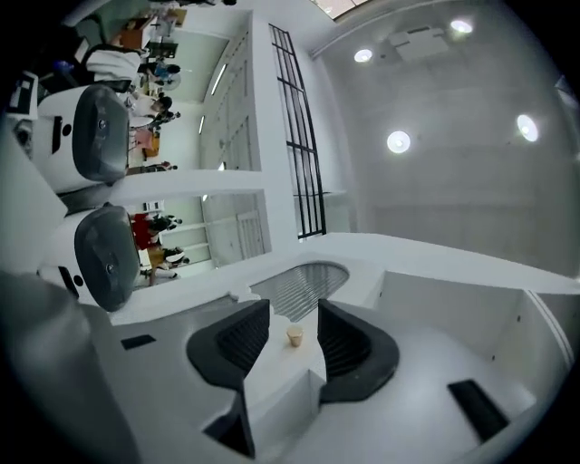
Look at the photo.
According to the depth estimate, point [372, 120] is 2.65 m from the camera.
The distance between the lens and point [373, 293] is 0.25 m.
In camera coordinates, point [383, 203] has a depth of 3.19 m.
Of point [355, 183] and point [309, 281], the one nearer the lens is point [309, 281].
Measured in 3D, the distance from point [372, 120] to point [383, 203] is 2.25 m.
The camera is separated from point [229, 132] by 2.63 m.
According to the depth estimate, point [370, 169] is 3.12 m from the camera.
